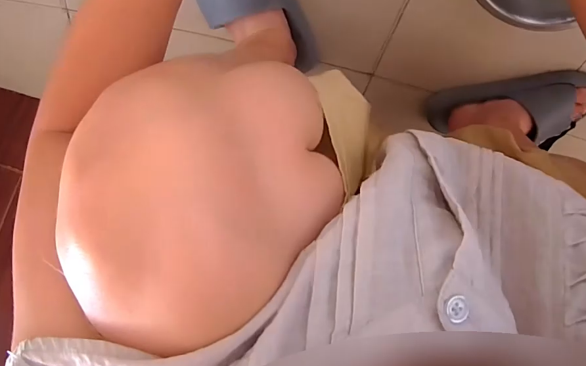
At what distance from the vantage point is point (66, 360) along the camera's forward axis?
137 mm

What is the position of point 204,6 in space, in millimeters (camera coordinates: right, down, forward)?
(-105, -201, 426)

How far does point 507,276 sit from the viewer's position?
0.198 m

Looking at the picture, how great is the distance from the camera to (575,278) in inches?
6.49

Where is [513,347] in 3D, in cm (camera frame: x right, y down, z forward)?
(9.5, 7.7, 15.0)

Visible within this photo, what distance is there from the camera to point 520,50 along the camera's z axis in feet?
1.582

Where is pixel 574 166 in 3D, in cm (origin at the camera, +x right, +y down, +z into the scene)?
(25.5, -0.8, 30.3)

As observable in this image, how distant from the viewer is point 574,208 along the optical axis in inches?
7.36

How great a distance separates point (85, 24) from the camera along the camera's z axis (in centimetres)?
23.4

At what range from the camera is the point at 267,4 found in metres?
0.425

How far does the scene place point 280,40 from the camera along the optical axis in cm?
43.1

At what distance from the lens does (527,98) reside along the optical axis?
0.491 meters
